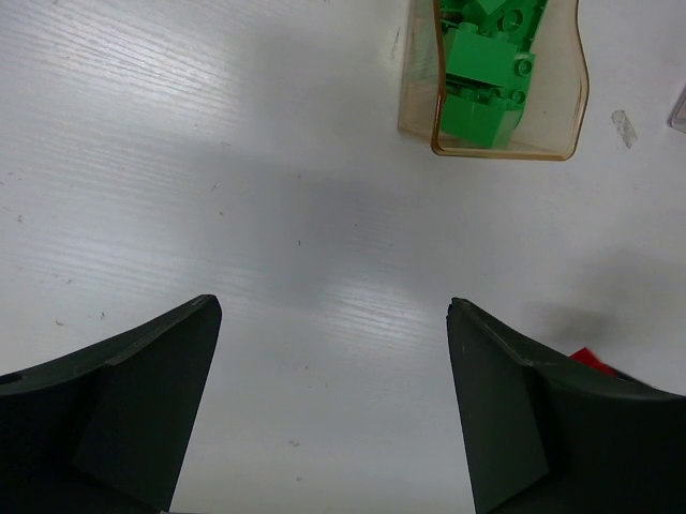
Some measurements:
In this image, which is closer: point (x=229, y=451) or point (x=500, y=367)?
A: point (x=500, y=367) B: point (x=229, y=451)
A: point (x=500, y=367)
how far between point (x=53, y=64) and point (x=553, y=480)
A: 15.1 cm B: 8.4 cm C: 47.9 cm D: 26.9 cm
D: 26.9 cm
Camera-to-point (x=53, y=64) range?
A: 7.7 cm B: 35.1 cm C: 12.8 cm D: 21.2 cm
D: 21.2 cm
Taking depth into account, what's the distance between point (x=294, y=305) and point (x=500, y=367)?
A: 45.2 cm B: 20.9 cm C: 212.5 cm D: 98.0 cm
B: 20.9 cm
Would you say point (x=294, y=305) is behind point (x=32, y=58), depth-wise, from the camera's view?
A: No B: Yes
B: Yes
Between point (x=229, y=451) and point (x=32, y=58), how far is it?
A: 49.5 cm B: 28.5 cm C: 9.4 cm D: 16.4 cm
B: 28.5 cm
